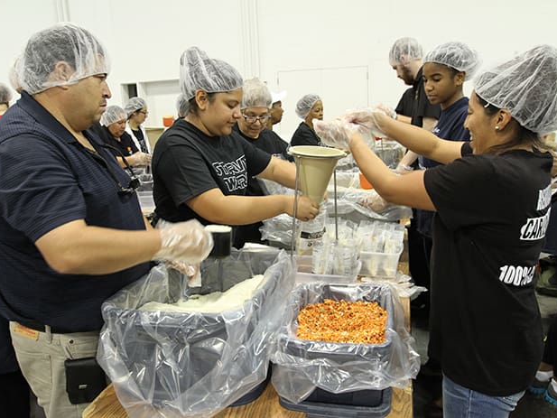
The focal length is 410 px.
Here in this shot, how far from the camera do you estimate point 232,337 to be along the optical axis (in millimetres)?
889

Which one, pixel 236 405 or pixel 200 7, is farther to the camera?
pixel 200 7

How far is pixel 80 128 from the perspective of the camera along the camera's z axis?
1104mm

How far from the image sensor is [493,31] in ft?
15.9

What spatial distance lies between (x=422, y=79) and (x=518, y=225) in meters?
2.29

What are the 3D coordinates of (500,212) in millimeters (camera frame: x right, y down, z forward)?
(549, 9, 1014)

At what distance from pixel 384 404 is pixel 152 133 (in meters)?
5.07

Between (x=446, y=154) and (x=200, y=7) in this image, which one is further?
(x=200, y=7)

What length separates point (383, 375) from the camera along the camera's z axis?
3.03 feet

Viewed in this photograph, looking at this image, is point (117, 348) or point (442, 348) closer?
point (117, 348)

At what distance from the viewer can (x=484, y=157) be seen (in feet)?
3.32

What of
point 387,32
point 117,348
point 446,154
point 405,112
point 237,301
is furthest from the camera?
point 387,32

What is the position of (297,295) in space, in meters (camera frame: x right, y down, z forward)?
(0.06, 0.26, 1.23)

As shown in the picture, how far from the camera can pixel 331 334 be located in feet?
3.44

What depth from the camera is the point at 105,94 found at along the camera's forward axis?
1135 millimetres

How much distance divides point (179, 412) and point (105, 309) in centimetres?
29

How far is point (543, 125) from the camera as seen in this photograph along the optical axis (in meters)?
1.07

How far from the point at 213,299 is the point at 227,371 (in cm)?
38

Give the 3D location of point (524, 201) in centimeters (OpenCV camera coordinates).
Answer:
(61, -2, 101)

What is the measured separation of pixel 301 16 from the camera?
5599 millimetres

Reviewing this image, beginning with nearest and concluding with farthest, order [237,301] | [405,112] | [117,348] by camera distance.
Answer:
[117,348], [237,301], [405,112]

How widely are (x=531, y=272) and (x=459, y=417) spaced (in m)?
0.47

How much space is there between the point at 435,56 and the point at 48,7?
632cm
